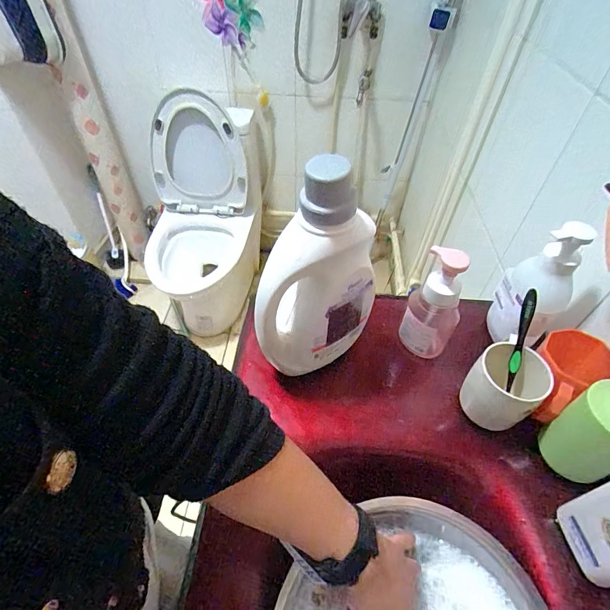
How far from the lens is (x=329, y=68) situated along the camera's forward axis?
1.232 meters

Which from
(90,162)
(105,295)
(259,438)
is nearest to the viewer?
(105,295)

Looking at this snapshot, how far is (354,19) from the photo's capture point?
922 millimetres

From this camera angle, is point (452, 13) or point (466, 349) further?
point (452, 13)

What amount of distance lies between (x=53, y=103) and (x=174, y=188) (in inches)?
17.50

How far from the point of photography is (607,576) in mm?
373

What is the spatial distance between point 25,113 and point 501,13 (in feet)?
4.580

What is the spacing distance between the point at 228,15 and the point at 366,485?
125.5 centimetres

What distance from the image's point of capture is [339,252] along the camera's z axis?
0.392m

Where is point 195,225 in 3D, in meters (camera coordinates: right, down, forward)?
(-0.448, -0.326, 1.508)

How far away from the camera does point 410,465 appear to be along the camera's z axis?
0.502 meters

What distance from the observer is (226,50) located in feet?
3.860

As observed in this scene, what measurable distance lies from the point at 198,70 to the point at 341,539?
1.415 metres

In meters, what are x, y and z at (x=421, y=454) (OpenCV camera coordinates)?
(0.161, 0.205, 0.506)

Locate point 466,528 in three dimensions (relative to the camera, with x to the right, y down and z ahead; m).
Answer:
(0.185, 0.256, 0.421)

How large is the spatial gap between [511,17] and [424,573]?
0.998 metres

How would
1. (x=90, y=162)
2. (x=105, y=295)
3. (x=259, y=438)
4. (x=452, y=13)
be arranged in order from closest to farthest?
(x=105, y=295) → (x=259, y=438) → (x=452, y=13) → (x=90, y=162)

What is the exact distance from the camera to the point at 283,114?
128.3cm

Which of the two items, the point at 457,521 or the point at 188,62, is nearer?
the point at 457,521

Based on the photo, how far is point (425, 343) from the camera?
1.805 ft

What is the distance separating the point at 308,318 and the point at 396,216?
1394 millimetres

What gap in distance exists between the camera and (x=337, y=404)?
0.534 m

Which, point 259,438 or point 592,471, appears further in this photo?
point 592,471
